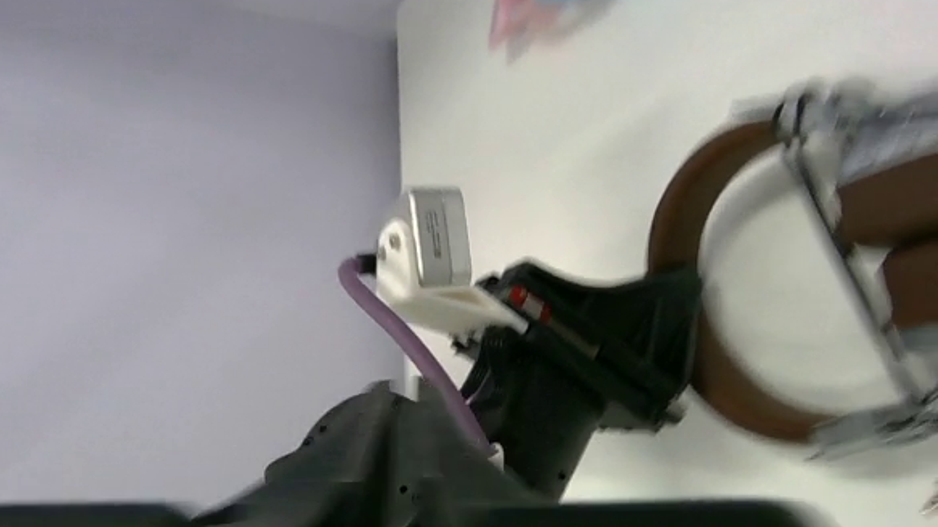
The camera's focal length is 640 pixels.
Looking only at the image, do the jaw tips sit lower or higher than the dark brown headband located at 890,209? Lower
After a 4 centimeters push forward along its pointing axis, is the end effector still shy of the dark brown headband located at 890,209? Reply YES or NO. YES
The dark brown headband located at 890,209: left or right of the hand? Right
